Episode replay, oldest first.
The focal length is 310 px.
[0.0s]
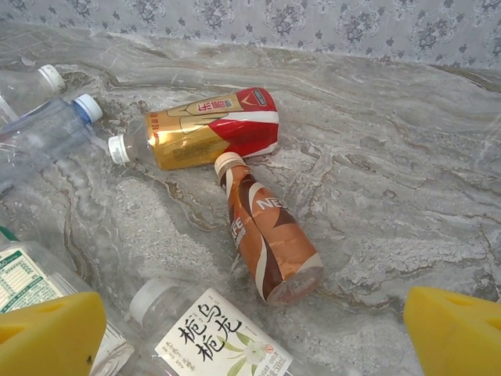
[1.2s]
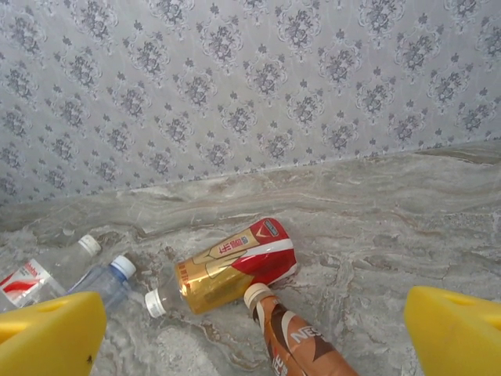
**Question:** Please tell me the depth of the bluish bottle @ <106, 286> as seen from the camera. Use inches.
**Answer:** 15.3

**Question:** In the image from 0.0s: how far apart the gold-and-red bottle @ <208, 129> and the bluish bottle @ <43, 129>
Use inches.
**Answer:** 7.5

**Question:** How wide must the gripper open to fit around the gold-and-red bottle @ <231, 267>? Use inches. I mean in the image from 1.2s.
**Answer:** 2.6

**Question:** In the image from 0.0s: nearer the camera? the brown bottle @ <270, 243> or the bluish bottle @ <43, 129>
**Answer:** brown bottle

